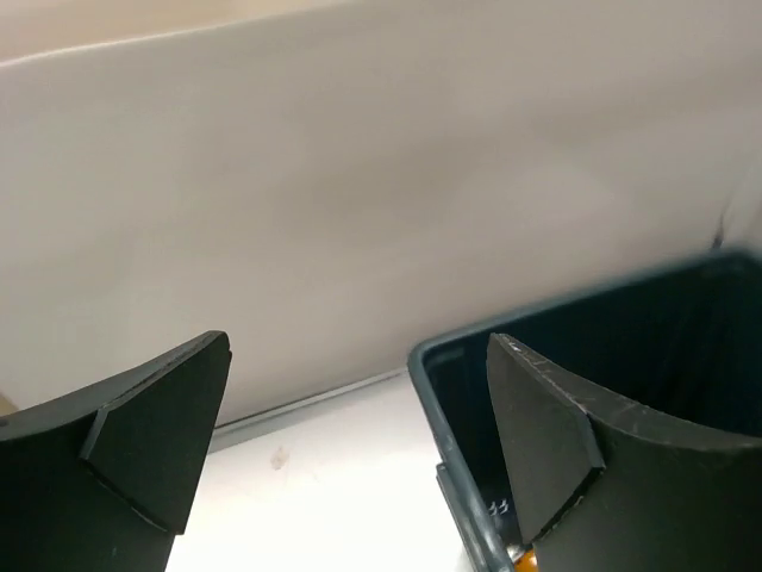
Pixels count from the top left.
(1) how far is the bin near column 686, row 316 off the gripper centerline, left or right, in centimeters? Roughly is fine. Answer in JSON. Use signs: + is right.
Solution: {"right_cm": 29}
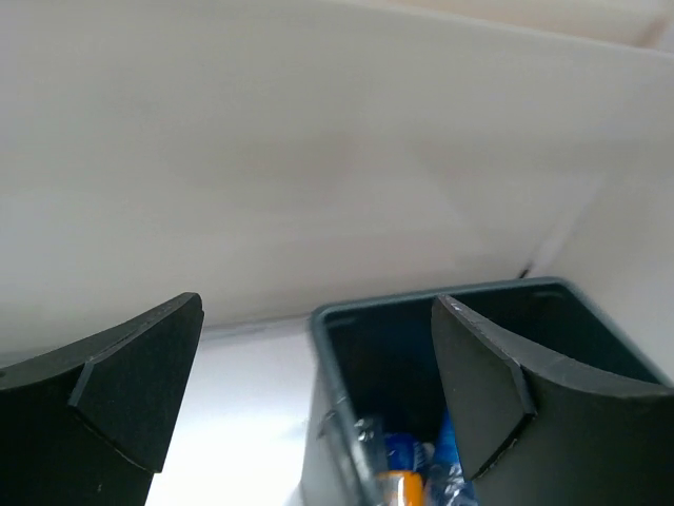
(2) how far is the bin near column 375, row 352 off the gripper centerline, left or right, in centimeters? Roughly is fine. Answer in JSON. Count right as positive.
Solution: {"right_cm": 5}
